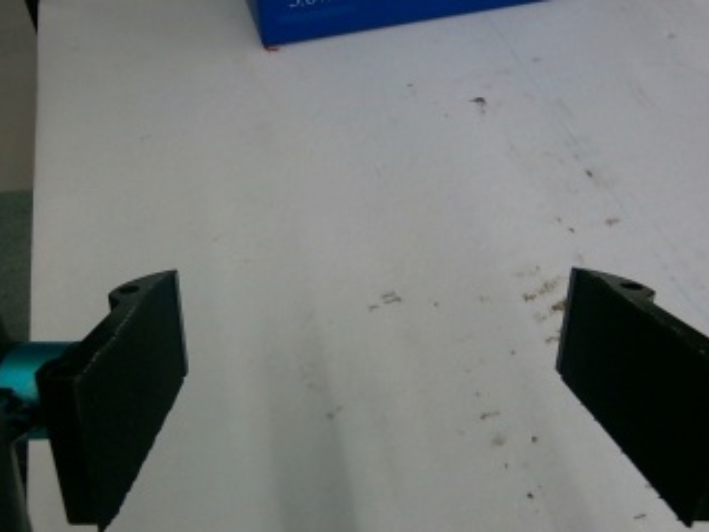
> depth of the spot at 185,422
0.194 metres.
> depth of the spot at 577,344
0.101 metres.
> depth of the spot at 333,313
0.222 metres.
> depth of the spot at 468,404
0.207 metres.
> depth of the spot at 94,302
0.216 metres.
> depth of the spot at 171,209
0.244 metres.
